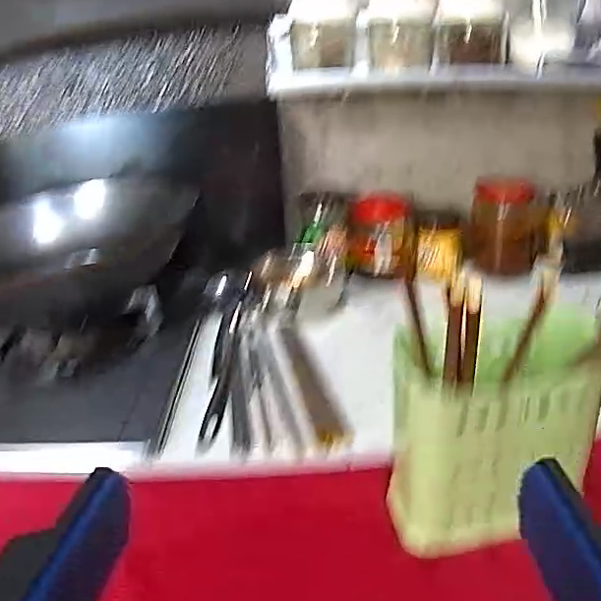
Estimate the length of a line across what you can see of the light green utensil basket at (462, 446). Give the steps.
Real size ~ 15.9 cm
Edge pixels: (494, 541), (502, 320)
Apparent size = sqrt((502 - 494)**2 + (541 - 320)**2) = 221 px
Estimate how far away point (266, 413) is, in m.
0.567
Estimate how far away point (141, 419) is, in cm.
55.8
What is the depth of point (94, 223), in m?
0.765
